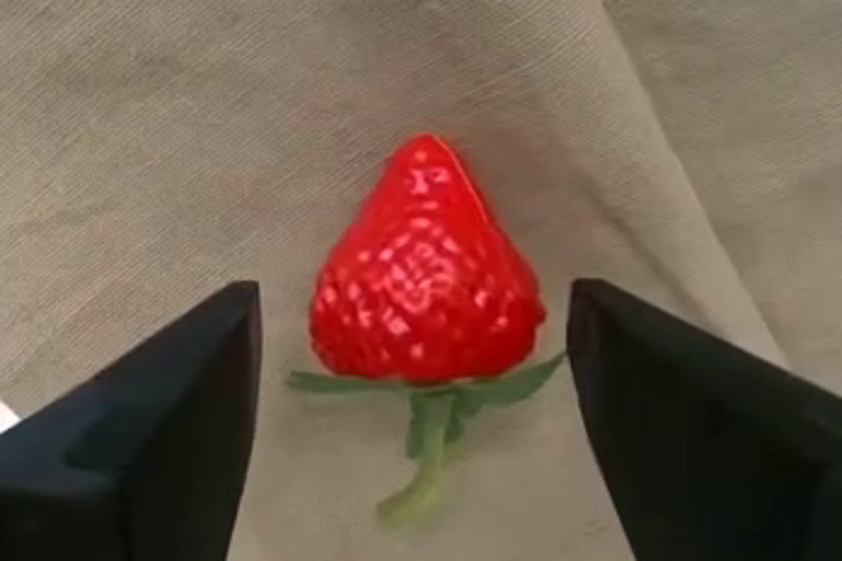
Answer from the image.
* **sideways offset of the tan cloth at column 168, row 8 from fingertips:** Left: 34 millimeters
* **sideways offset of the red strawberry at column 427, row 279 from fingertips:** Left: 1 millimeter
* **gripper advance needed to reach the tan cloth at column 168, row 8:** 8 millimeters
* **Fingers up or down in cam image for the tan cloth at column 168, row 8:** Up
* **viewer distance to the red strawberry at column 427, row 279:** 98 millimeters
